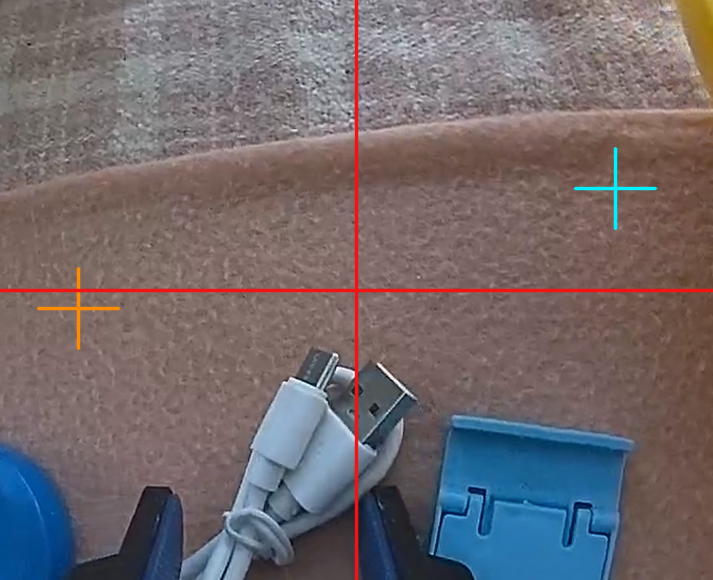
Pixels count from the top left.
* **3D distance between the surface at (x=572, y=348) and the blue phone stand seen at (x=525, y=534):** 0.037 metres.
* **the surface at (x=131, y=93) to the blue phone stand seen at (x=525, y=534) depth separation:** 0.045 metres.
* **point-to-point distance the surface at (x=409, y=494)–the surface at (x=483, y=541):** 0.017 metres.
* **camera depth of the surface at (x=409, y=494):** 0.124 metres.
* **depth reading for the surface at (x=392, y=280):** 0.136 metres.
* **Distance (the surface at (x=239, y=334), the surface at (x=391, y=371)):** 0.032 metres.
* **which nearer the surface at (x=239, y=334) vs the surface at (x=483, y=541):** The surface at (x=483, y=541).
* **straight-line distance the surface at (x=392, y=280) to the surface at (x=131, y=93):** 0.085 metres.
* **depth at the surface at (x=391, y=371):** 0.131 metres.
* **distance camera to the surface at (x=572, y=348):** 0.128 metres.
